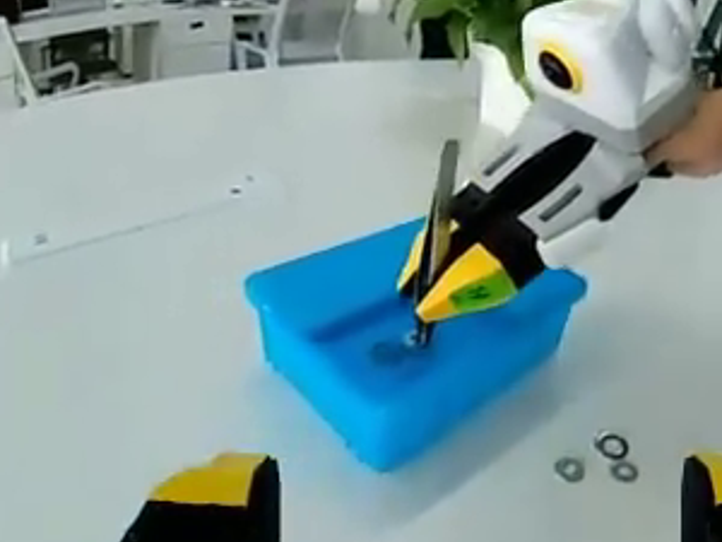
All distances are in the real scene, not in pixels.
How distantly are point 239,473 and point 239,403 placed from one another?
0.575ft

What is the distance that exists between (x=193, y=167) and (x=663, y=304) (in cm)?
49.2

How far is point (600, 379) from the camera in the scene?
283mm

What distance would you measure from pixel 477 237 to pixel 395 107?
61.2 centimetres

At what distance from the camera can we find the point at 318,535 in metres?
0.202

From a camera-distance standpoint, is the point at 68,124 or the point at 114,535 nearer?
the point at 114,535

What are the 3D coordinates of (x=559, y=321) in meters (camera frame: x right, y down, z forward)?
(0.117, 0.031, 0.285)

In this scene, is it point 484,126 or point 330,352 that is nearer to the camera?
point 330,352

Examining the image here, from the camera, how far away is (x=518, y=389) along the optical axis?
280mm

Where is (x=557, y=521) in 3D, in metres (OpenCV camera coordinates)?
(0.084, 0.119, 0.203)

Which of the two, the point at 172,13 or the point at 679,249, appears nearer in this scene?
the point at 679,249

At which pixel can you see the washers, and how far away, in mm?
[614, 446], 238 mm

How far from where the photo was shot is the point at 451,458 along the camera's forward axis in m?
0.238

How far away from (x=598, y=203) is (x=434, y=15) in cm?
52.6

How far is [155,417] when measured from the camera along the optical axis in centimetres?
25.3

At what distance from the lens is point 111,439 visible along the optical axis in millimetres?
235

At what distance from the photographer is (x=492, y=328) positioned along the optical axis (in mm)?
327

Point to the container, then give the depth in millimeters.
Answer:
(398,403), 205 millimeters

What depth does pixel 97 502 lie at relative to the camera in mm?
203

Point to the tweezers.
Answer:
(439, 220)
